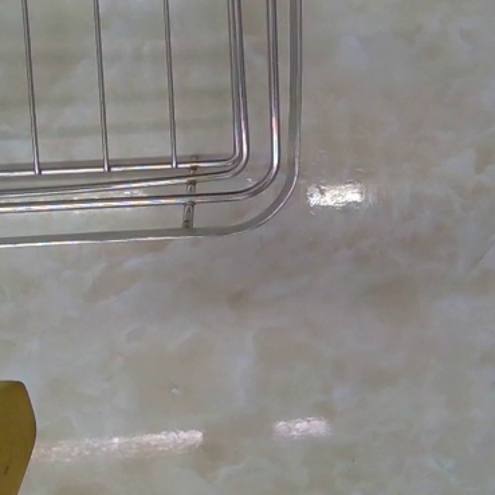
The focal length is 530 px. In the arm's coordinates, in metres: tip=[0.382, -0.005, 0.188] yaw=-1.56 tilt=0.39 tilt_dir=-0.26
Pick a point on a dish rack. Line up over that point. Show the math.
Dish rack: pixel (158, 134)
Where the gripper would land: (251, 250)
Gap right in the image ≈ -0.044 m
Gap up in the image ≈ 0.058 m
Image right, in the arm's axes = (cos(yaw), sin(yaw)) = (cos(-1.56), sin(-1.56)) = (0.011, -1.000)
Image up, in the arm's axes = (-sin(yaw), cos(yaw)) = (1.000, 0.011)
Move = gap right × image right + gap up × image up = -0.044 × (0.011, -1.000) + 0.058 × (1.000, 0.011) = (0.058, 0.045) m
New position = tip + move = (0.382, -0.005) + (0.058, 0.045) = (0.440, 0.040) m
Distance to move = √(0.058² + 0.045²) = 0.073 m
Lined up to begin with (within 0.02 m)? 0.073 ≥ 0.02, so no
